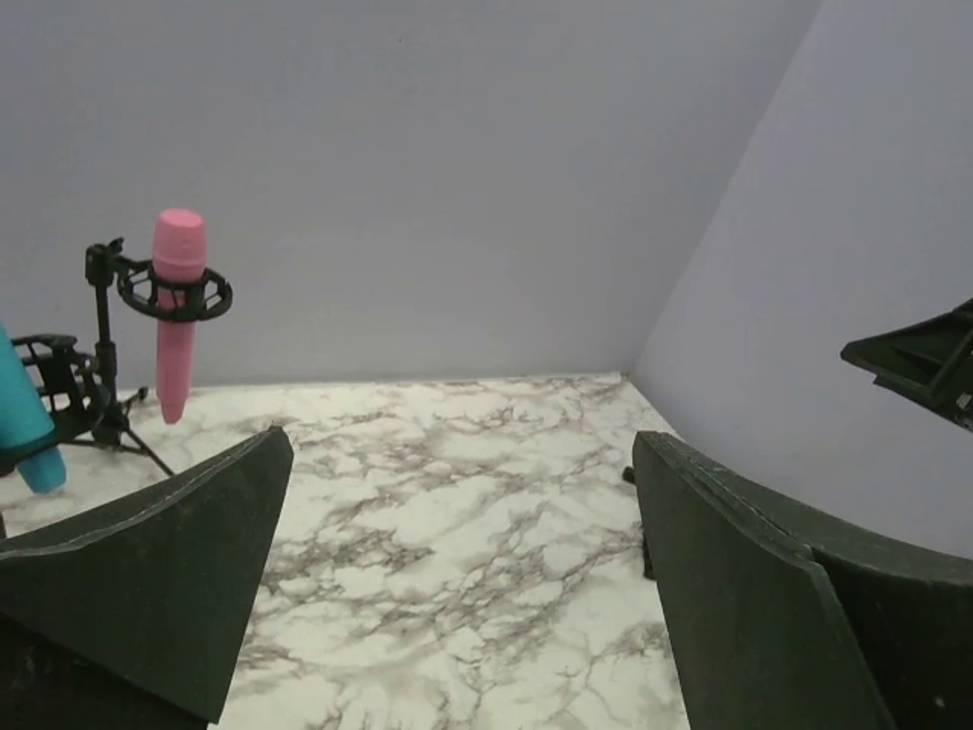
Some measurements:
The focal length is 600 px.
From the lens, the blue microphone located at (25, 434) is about 346 millimetres away.
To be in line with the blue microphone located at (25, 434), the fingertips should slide 267 millimetres to the left.
